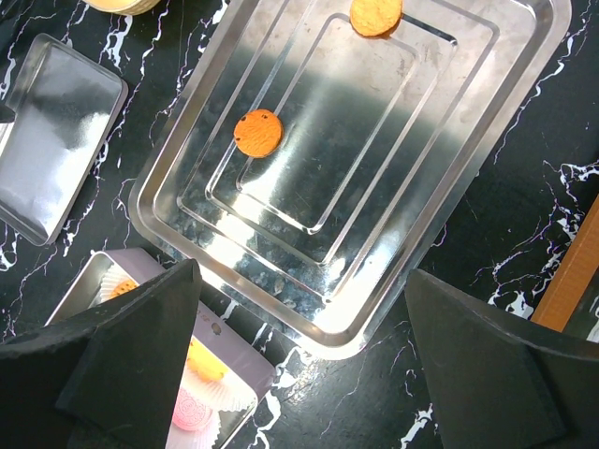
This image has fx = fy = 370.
Consider the thin orange cookie. Is the steel tray near (374, 196) to its right or its left in the image? -> Right.
So if the arm pushes the gripper 7.9cm forward, do the fingertips end up past the thin orange cookie or not? Reply YES or NO. -> NO.
